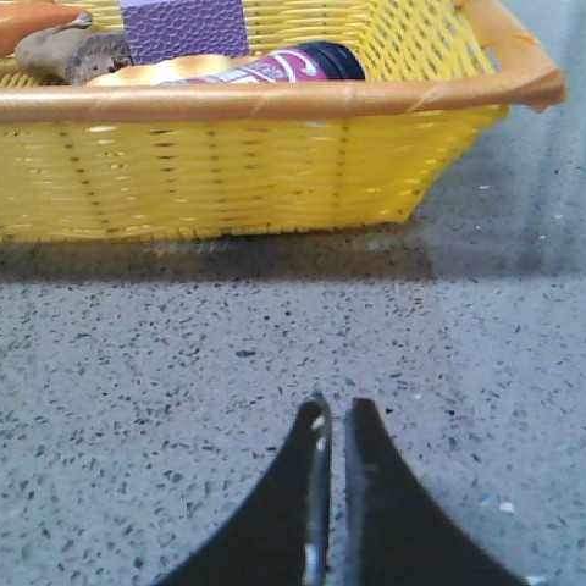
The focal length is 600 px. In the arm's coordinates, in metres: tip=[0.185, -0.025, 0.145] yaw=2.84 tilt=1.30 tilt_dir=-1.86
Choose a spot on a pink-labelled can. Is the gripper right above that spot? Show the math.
Pink-labelled can: at (321, 60)
Spot straight below the gripper: (340, 545)
Error right in the picture ≈ 0.001 m
Error up in the picture ≈ 0.163 m
Picture right, in the arm's axes = (cos(yaw), sin(yaw)) = (cos(2.84), sin(2.84)) = (-0.955, 0.297)
Picture up, in the arm's axes = (-sin(yaw), cos(yaw)) = (-0.297, -0.955)
Move = error right · picture right + error up · picture up = 0.001 · (-0.955, 0.297) + 0.163 · (-0.297, -0.955) = (-0.049, -0.155) m
Target = tip + move = (0.185, -0.025) + (-0.049, -0.155) = (0.136, -0.180) m
Length of the move = √((-0.049)² + (-0.155)²) = 0.163 m
Lined up (within 0.02 m)? 0.163 ≥ 0.02, so no
